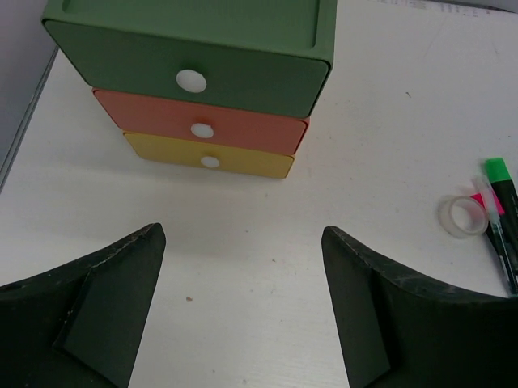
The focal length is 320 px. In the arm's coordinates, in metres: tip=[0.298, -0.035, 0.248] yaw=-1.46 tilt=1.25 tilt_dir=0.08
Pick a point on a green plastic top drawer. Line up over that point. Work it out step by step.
Green plastic top drawer: at (257, 56)
Spot straight below the gripper: (231, 281)
Gap right in the image ≈ 0.008 m
Gap up in the image ≈ 0.118 m
Image right, in the arm's axes = (cos(yaw), sin(yaw)) = (cos(-1.46), sin(-1.46)) = (0.111, -0.994)
Image up, in the arm's axes = (-sin(yaw), cos(yaw)) = (0.994, 0.111)
Move = gap right * image right + gap up * image up = 0.008 * (0.111, -0.994) + 0.118 * (0.994, 0.111) = (0.118, 0.005) m
Goal = tip + move = (0.298, -0.035) + (0.118, 0.005) = (0.416, -0.030) m
Length of the move = sqrt(0.118^2 + 0.005^2) = 0.118 m
Lined up before the move (within 0.02 m)? 0.118 >= 0.02, so no
